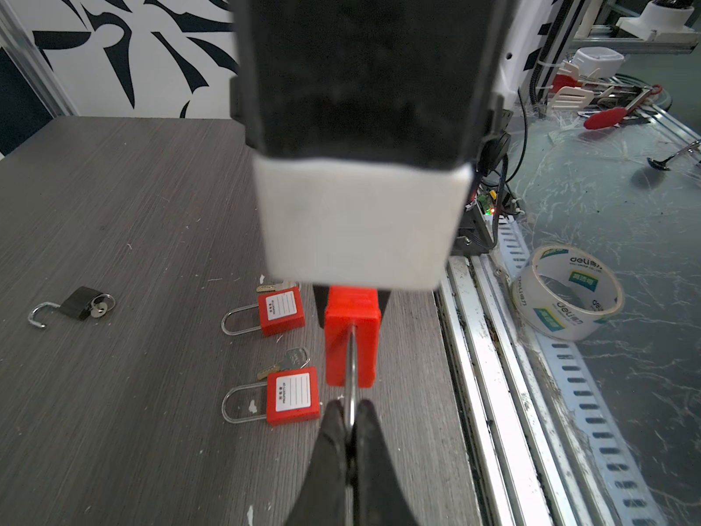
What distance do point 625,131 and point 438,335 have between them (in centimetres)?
60.9

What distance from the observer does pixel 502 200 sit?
1.477 ft

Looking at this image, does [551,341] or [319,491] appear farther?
[551,341]

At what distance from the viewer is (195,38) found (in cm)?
54.7

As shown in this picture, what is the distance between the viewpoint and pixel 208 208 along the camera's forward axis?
0.435 metres

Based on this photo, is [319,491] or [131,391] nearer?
[319,491]

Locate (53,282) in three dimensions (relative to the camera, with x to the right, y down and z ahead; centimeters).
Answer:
(-36.0, 2.2, 35.2)

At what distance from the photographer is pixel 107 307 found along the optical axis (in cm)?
32.9

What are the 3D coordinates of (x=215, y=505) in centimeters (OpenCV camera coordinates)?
(-10.6, 17.6, 23.5)

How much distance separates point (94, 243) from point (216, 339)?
237 millimetres

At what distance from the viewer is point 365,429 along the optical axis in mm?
79

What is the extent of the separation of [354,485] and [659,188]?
26.04 inches

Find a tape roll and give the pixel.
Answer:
(553,318)

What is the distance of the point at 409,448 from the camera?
26.3cm

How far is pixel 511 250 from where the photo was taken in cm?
39.5

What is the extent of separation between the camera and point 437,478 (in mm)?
251

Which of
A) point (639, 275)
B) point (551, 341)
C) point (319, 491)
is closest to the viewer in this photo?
point (319, 491)

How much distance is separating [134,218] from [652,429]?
0.634 metres
